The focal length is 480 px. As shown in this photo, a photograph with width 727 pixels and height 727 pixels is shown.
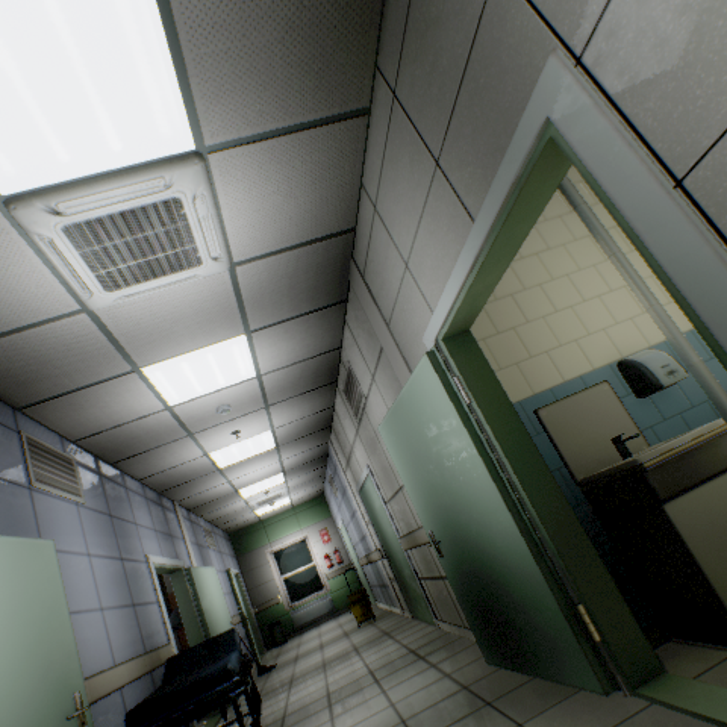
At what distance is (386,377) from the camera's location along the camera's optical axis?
14.3ft

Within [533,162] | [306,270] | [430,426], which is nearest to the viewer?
[533,162]

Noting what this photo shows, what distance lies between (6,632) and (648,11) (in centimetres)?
367

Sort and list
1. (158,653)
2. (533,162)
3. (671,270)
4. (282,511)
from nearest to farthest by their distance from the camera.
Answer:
(671,270) → (533,162) → (158,653) → (282,511)

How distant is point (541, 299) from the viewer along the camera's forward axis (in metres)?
3.66

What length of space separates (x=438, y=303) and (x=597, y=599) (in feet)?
5.79

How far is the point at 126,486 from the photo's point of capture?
6053 millimetres

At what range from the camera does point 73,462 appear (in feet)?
15.3

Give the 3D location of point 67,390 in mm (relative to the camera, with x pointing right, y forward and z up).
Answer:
(-2474, 3973, -233)

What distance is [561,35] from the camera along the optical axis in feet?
5.01

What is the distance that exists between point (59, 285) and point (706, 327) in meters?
3.26

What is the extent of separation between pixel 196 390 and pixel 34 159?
2974mm

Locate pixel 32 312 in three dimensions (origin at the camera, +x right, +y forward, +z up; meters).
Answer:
(-2.12, 3.07, 0.31)

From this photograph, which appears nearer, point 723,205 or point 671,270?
point 723,205

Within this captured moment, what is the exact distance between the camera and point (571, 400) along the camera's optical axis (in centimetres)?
331

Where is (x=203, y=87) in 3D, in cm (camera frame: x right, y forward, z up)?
(-75, 232, 128)

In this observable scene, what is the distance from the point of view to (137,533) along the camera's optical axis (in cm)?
575

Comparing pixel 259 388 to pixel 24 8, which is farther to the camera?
pixel 259 388

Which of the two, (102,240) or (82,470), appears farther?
(82,470)

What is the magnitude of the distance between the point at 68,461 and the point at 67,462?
53mm

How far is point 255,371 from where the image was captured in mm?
5177

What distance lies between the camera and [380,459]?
18.7 feet

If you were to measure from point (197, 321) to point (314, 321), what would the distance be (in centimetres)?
120
